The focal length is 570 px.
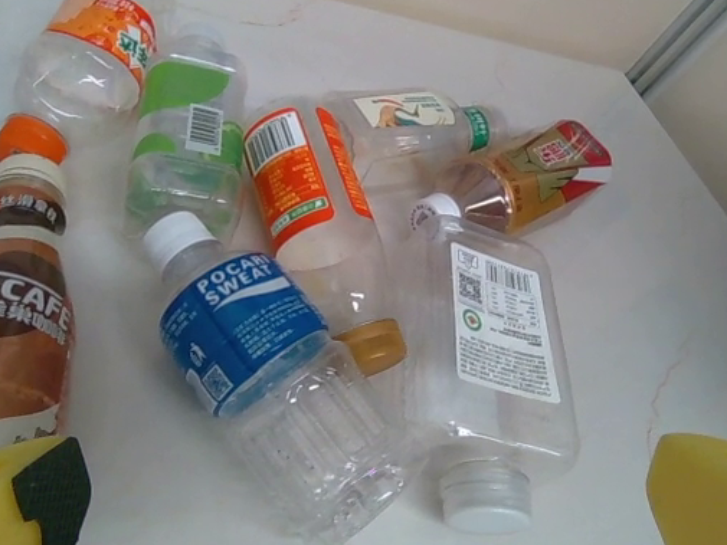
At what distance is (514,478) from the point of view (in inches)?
10.30

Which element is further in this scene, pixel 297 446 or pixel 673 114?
pixel 673 114

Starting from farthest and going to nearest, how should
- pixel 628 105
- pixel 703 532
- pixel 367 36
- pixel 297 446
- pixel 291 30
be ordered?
pixel 628 105
pixel 367 36
pixel 291 30
pixel 297 446
pixel 703 532

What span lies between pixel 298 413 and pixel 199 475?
0.063m

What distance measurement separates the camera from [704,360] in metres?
0.445

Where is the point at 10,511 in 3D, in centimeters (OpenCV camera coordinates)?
(-4.8, 3.2, 7.6)

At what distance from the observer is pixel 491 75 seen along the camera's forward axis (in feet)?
1.858

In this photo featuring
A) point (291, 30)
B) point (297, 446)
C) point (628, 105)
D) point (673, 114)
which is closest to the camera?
point (297, 446)

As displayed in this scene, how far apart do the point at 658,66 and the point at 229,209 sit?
26.45 inches

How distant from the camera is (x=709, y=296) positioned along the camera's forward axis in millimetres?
499

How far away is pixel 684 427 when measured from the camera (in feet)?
1.284

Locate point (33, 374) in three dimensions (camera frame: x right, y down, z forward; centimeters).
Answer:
(-11.2, 3.5, 19.0)

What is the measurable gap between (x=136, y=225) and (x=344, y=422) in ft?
0.456

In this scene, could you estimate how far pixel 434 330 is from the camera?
284 millimetres

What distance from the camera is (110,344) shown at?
0.860 feet

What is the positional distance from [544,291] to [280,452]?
0.184 meters

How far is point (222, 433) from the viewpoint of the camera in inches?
10.26

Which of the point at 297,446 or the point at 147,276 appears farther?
the point at 147,276

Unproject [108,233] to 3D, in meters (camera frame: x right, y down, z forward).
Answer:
(-0.134, -0.020, 0.293)

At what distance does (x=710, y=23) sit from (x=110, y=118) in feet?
2.297

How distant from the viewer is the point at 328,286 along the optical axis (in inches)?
11.26

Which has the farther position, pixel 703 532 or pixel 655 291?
pixel 655 291

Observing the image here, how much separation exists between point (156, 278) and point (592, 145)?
12.89 inches
